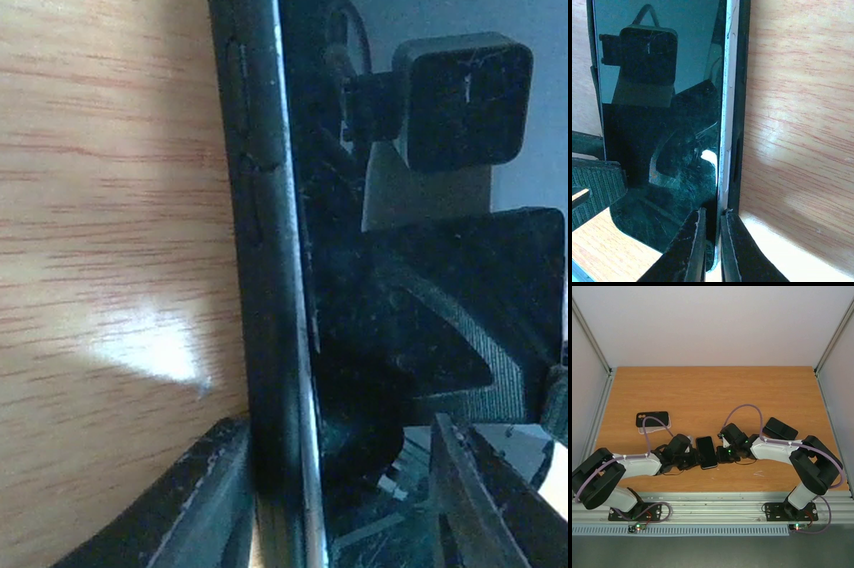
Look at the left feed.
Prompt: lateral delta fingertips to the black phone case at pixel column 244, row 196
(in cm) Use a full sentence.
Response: Compared with the fingertips, the black phone case at pixel column 244, row 196 sits off to the side by 1.5 cm left.

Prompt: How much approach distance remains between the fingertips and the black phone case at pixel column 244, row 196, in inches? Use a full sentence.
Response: Projected onto the approach axis, the distance from the fingertips to the black phone case at pixel column 244, row 196 comes to 0.3 in.

